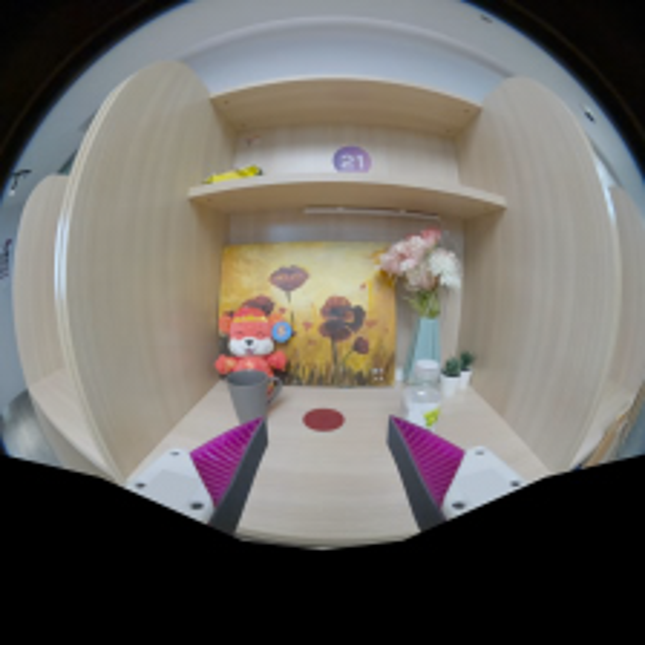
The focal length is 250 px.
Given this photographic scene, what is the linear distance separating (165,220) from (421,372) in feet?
1.786

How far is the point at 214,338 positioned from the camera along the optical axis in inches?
26.67

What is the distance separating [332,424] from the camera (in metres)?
0.502

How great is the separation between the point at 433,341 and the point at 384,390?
0.626 feet

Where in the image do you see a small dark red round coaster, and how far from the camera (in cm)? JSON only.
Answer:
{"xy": [323, 421], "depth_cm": 51.3}

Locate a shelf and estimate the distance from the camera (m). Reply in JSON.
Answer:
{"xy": [341, 191], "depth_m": 0.522}

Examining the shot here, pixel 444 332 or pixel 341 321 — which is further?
pixel 444 332

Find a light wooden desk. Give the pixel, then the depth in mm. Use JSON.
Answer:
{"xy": [323, 496], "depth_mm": 306}

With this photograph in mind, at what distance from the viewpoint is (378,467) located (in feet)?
1.200

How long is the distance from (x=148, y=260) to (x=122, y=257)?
7.1cm

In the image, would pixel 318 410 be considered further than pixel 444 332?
No

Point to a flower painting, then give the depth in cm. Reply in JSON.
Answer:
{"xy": [318, 312], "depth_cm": 67.8}

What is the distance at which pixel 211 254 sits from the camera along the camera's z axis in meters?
0.630

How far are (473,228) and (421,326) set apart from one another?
345 millimetres

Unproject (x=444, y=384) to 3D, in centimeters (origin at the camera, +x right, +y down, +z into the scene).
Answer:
(32.3, 16.7, 60.1)

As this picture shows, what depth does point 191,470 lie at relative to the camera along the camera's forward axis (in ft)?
0.265

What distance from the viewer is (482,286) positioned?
592 mm

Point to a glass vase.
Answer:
(427, 352)

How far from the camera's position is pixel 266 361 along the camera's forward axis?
0.623 metres

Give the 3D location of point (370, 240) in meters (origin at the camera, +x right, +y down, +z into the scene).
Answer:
(0.138, -0.239, 0.707)

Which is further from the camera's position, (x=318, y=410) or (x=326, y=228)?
(x=326, y=228)

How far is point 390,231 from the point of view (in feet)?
2.292

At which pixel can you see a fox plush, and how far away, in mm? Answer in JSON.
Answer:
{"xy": [251, 349], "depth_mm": 581}
